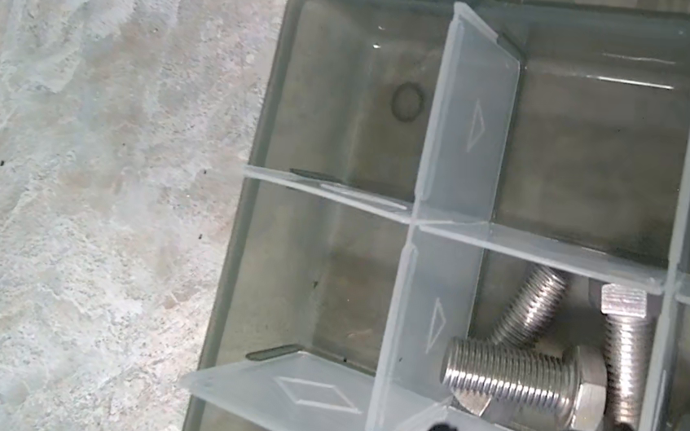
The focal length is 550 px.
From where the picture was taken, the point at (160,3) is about 33 centimeters away.
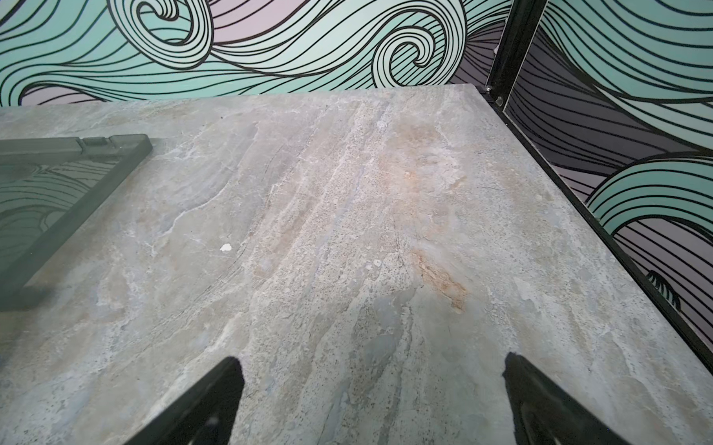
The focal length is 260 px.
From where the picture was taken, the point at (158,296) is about 20 centimeters away.
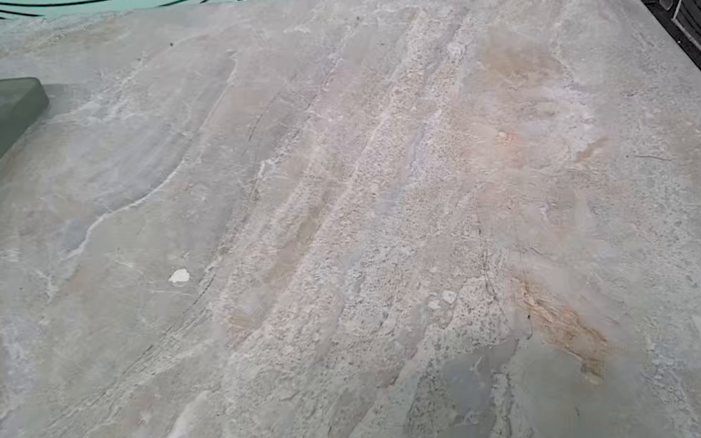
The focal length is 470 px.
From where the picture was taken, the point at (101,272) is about 24 centimeters away.
